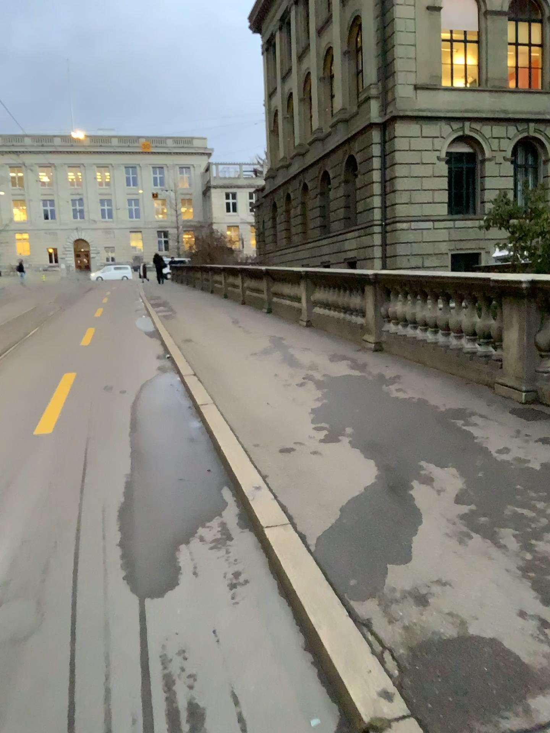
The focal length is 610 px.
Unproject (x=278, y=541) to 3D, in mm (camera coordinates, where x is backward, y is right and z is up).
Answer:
(-3074, 21, -921)

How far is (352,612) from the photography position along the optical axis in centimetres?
240

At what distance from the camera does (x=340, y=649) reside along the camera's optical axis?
2.19 meters

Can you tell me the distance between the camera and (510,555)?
8.97 feet

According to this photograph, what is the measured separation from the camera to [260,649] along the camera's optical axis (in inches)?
91.2

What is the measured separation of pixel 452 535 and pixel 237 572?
105 centimetres

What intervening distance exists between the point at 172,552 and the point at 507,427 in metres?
2.76

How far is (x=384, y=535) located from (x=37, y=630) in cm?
162

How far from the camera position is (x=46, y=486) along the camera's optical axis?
4.12 meters

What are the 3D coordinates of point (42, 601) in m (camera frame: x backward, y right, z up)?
(-2.72, -1.03, -1.09)

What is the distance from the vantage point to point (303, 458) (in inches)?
166

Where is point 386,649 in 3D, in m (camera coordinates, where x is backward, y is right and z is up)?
(-2.16, 0.40, -1.03)

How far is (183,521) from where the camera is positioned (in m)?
3.50

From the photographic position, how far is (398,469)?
12.7ft

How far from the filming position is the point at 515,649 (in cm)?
212

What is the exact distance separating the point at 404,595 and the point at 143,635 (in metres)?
1.06
